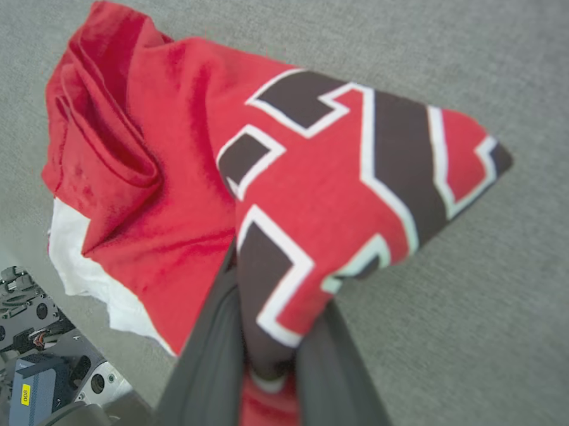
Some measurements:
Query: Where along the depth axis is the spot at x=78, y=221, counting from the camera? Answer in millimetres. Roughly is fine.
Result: 178 mm
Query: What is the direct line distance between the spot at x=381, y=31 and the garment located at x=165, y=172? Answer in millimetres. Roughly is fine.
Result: 133 mm
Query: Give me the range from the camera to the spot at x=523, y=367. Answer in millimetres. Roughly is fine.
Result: 135 mm
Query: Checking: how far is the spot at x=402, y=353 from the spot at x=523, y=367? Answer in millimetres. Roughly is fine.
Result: 49 mm
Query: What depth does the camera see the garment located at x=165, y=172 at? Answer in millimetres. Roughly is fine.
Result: 127 mm
